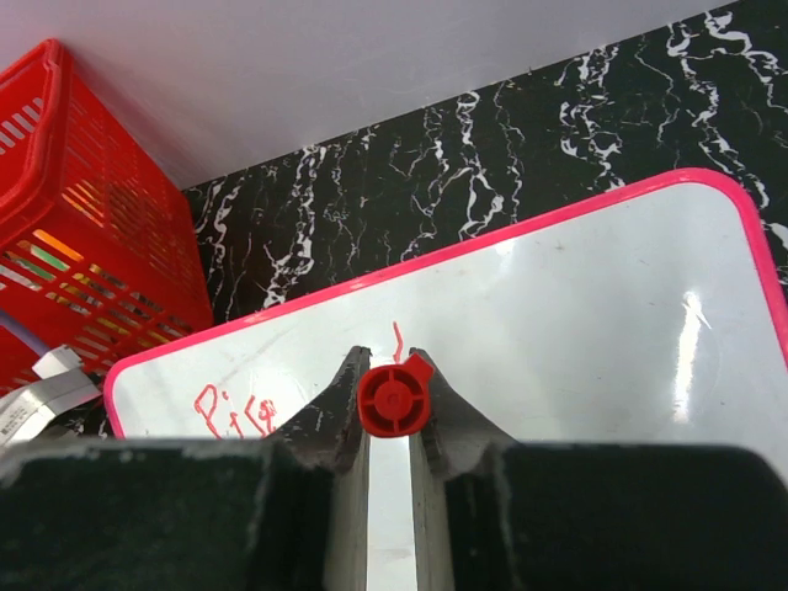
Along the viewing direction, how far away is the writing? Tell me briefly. Around 261 mm.
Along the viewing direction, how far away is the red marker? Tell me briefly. Around 97 mm.
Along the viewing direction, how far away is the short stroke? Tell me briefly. Around 230 mm.
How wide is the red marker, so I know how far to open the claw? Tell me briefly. Looks like 14 mm.
